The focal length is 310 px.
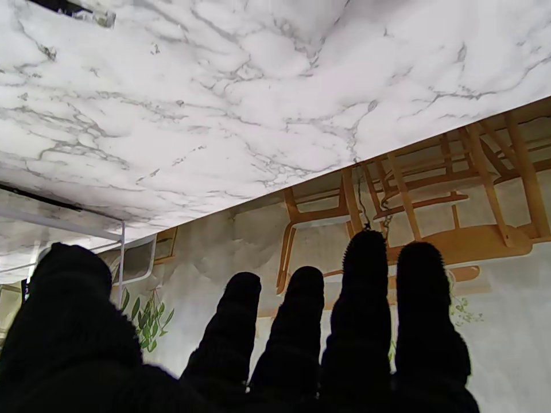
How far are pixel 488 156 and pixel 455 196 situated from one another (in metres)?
0.10

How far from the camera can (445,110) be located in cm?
28.9

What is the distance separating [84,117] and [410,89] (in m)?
0.27

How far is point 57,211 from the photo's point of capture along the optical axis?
41.2 cm

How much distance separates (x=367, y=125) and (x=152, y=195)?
0.914ft

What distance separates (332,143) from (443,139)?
42.2cm

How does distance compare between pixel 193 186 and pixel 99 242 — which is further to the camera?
pixel 99 242

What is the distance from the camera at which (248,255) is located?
70.8cm

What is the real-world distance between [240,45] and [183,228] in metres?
0.70

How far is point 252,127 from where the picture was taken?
290mm

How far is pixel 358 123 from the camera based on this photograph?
29.9 cm

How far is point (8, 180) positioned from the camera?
339 mm

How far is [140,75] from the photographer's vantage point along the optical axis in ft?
0.72

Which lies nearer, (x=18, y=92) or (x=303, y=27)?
(x=303, y=27)

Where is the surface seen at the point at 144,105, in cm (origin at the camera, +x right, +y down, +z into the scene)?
(-10.3, -7.9, 24.9)

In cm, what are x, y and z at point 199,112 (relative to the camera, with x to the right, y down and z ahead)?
(-6.3, -7.8, 26.2)

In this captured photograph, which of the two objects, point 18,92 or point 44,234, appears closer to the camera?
point 18,92

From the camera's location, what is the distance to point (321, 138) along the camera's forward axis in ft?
1.04

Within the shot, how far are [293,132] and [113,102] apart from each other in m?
0.15

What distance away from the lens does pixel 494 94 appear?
0.896 ft

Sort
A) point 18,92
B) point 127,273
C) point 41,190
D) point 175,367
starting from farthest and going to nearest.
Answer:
point 127,273
point 175,367
point 41,190
point 18,92

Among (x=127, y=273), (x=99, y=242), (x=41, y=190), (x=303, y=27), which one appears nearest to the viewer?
(x=303, y=27)

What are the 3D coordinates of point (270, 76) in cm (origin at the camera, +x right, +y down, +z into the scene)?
(-0.4, -9.5, 23.2)
